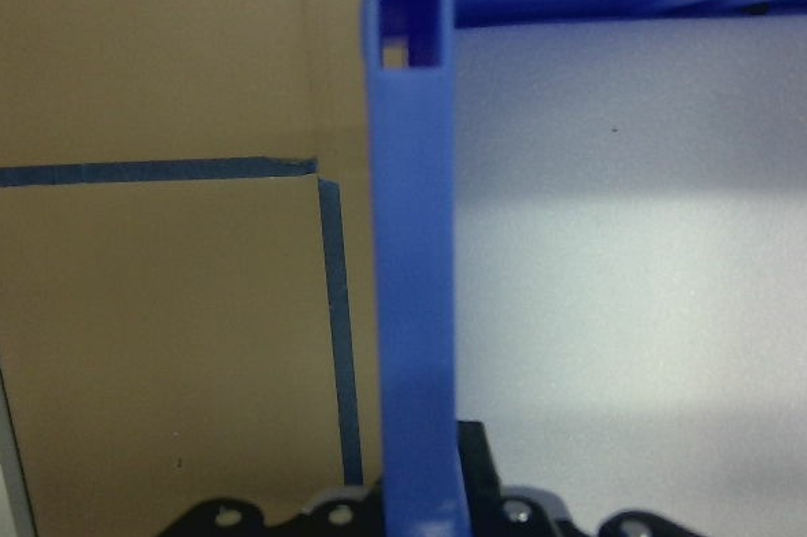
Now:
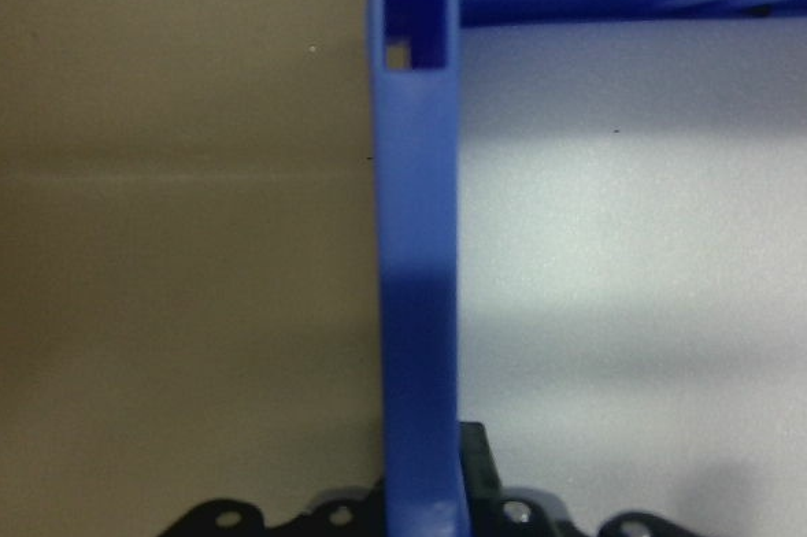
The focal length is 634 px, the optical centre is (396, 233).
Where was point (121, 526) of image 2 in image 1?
[77, 34]
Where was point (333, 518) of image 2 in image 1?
on the gripper
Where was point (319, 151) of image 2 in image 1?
out of view
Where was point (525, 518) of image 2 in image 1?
on the gripper
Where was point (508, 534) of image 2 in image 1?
on the gripper
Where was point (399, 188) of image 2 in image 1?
moved
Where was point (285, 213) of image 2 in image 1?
out of view
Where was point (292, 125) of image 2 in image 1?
out of view
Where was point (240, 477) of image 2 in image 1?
out of view
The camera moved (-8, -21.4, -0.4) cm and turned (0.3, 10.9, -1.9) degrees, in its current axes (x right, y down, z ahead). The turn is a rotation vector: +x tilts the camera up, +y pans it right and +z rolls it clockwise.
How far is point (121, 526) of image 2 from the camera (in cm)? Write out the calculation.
Match in image 1: (77, 34)
Lens distortion: small
Corrected for the turn = (77, 34) rotated by (-0.3, -10.9, 1.9) degrees = (-84, -1)
Parallax in y = -1 − 526 = -527 px
Pixels from centre = -1 − 233 = -234 px
Depth = (focal length × move down − pixels from centre × move ahead) ÷ parallax = (634 × (-21.4) − (-234) × (-0.4)) ÷ (-527) = (-13567.6 − 93.6) ÷ (-527) = -13661.2 ÷ (-527) = 25.9 cm
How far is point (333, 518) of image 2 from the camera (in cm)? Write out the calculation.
Match in image 1: it moves with the camera, so can't triangulate
Estimated depth ≈ 11.5 cm
